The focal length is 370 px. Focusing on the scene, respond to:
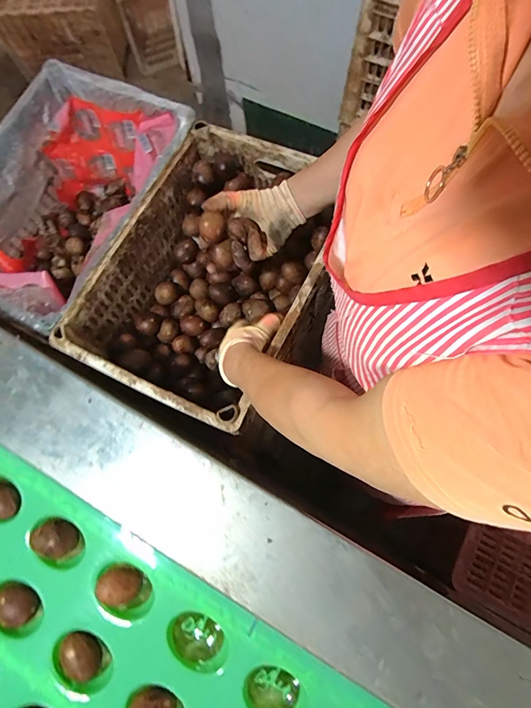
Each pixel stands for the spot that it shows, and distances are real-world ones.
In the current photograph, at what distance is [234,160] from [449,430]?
62.7 centimetres

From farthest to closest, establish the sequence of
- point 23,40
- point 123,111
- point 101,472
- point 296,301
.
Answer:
point 23,40
point 123,111
point 296,301
point 101,472

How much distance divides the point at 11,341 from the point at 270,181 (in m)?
0.483

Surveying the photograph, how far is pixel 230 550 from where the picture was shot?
0.408 m

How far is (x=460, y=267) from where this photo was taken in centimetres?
17.4

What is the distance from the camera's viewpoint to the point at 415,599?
0.385m

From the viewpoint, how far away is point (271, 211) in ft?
1.715

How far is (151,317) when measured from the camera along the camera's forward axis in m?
0.671

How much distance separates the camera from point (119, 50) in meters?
1.714

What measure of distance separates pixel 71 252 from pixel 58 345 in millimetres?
317

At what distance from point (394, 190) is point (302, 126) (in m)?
1.309

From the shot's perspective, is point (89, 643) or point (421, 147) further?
point (89, 643)

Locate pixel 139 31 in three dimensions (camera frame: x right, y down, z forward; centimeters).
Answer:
(-59.4, -152.3, 182.9)

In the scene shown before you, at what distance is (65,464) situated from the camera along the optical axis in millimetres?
443

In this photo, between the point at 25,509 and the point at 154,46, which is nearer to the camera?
the point at 25,509

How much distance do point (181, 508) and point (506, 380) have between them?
1.243ft

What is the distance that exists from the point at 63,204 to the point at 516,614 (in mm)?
1161

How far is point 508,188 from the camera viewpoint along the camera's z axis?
0.162 metres

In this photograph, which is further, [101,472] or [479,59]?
[101,472]

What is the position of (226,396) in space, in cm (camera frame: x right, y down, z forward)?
(-6.5, 7.2, 61.8)

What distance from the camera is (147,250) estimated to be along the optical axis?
2.098 ft

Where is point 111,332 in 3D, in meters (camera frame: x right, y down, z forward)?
(-0.259, -0.035, 0.631)

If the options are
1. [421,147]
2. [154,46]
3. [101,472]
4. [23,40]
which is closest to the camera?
[421,147]
